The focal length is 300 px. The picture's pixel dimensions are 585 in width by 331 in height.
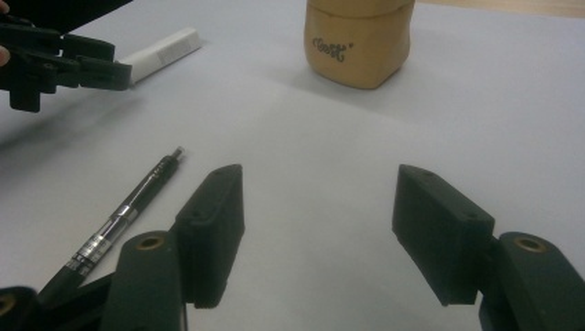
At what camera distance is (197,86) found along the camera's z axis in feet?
0.926

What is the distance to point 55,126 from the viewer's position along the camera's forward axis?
0.271 m

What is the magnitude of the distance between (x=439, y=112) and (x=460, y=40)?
4.26 inches

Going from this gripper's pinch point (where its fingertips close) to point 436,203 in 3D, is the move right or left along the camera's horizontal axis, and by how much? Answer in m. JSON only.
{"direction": "right", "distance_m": 0.029}

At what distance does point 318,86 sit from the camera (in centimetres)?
25.5

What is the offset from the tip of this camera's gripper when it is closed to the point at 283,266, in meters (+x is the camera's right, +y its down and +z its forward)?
(-0.013, 0.045, 0.041)

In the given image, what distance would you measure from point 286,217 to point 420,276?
0.075 meters

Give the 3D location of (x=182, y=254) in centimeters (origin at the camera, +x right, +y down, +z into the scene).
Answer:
(-2.5, 2.1, 6.9)

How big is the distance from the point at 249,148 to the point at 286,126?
0.033m

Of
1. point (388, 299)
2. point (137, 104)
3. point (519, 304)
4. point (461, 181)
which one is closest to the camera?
point (519, 304)

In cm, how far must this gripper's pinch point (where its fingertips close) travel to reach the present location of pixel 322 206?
6.5

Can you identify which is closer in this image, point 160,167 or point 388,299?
point 388,299

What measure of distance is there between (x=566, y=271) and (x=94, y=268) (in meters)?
0.201

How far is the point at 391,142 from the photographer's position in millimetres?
200

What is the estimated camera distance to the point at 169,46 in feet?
1.018

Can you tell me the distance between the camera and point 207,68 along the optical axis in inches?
11.92

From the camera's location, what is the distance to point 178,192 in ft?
0.646

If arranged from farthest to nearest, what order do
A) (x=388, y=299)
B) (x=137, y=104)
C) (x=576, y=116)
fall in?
1. (x=137, y=104)
2. (x=576, y=116)
3. (x=388, y=299)

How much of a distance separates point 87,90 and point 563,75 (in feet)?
1.389

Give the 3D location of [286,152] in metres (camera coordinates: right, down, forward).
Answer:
(-0.004, -0.009, 0.207)

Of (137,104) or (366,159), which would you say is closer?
(366,159)

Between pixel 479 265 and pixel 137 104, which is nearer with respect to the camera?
pixel 479 265

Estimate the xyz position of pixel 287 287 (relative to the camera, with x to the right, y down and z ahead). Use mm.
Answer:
(-2, 59, 146)

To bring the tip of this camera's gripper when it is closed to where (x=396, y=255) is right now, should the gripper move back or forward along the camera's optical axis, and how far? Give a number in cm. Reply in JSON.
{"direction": "forward", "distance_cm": 3.6}

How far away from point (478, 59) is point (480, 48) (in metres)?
0.018

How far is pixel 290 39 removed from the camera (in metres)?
0.320

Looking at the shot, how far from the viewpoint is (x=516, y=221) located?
0.151 metres
